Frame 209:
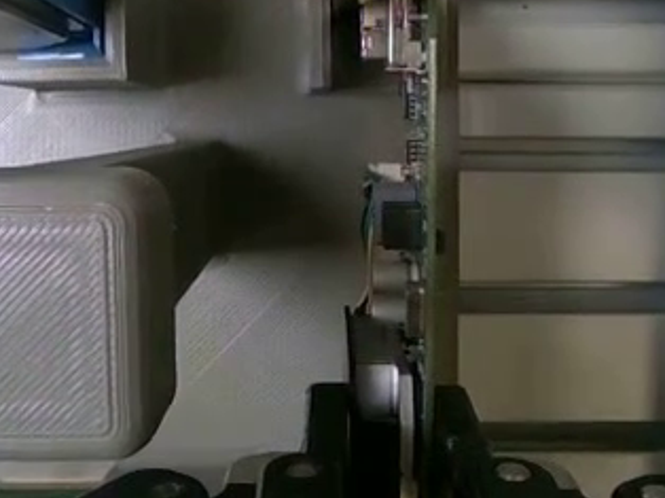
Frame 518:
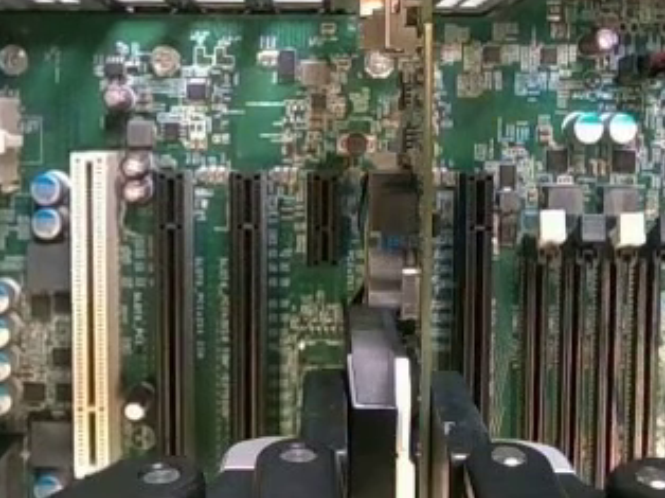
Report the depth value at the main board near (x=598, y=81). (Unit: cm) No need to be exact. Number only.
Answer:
23
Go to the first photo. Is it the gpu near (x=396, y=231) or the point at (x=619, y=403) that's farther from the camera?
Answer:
point at (x=619, y=403)
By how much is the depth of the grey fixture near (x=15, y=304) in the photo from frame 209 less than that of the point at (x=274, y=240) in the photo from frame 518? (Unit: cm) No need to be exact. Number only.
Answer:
15
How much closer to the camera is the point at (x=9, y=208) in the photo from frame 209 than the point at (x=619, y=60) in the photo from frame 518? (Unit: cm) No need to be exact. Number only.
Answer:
15
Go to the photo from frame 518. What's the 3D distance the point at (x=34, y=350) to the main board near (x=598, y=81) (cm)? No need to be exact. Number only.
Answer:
17
